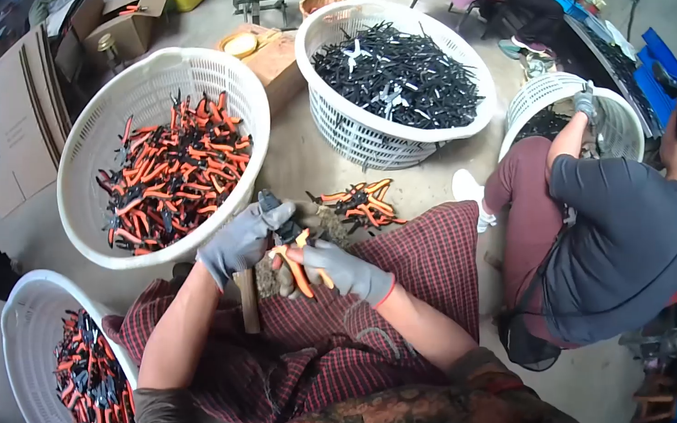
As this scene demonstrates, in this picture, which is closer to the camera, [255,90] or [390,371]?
[390,371]

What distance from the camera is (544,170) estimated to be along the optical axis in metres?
0.532

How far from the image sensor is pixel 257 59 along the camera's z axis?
787mm

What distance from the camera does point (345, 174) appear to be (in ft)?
3.104

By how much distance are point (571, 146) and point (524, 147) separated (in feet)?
0.419

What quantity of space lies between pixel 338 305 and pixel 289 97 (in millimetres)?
800

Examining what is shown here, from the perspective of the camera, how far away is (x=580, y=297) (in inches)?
15.31

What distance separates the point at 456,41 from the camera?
0.883 m

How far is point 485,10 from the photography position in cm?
155.2

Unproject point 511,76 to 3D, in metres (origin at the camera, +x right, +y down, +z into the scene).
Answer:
(1.043, -0.816, 1.337)

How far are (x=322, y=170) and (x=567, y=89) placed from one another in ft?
2.882

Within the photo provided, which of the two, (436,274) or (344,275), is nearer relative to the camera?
(344,275)

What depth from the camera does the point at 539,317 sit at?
528 mm

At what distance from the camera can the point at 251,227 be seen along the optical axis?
32.8 centimetres

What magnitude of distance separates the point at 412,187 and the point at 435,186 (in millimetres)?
96

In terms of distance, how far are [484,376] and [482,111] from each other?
774 mm

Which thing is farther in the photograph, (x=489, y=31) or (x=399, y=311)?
(x=489, y=31)

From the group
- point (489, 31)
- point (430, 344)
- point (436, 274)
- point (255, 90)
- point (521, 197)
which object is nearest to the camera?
point (430, 344)

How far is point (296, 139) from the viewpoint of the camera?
38.44 inches

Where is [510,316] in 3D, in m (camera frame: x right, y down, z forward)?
(0.424, 0.267, 0.575)

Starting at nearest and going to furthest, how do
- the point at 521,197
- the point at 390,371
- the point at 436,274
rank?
the point at 390,371 < the point at 436,274 < the point at 521,197

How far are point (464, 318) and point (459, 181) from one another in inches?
25.23

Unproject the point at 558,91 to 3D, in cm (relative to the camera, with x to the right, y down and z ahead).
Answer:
(70.1, -38.3, 64.3)
